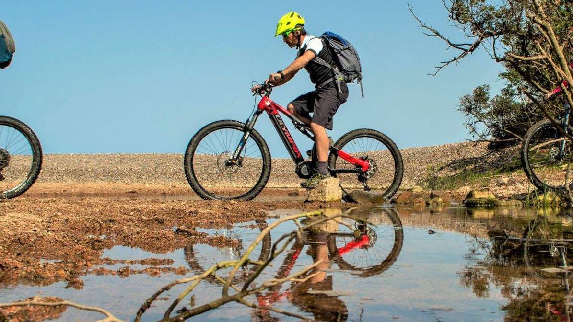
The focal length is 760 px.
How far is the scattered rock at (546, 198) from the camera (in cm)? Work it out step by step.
Edges: (529, 200), (561, 200)
Physical size ≈ 41.2 cm
Size in the image = 561 - 529 = 32 px
Distance from the camera = focal length * physical size / size in the image = 760 * 41.2 / 32 = 978.5 cm
